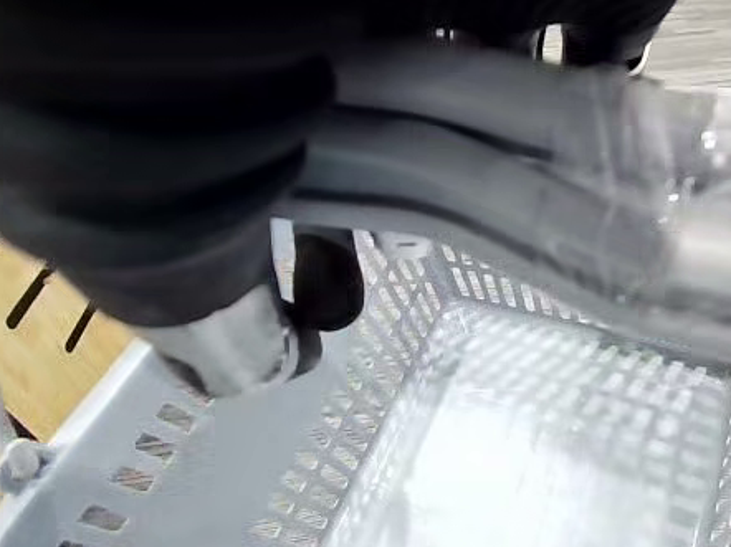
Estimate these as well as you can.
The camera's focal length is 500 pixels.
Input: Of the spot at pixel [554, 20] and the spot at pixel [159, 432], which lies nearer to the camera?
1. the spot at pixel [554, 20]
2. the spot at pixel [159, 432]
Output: 1
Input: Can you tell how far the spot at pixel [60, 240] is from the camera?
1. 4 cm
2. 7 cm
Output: 2
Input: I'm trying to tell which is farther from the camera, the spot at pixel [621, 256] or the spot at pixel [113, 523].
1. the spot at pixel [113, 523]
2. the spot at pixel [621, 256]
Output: 1
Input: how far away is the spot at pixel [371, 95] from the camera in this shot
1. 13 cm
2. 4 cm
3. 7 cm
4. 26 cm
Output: 3
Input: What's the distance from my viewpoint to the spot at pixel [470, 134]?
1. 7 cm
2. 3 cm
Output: 1
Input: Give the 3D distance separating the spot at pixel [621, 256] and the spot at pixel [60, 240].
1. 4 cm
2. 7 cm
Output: 2
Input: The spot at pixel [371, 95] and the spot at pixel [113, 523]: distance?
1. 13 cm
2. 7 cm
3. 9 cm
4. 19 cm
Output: 4
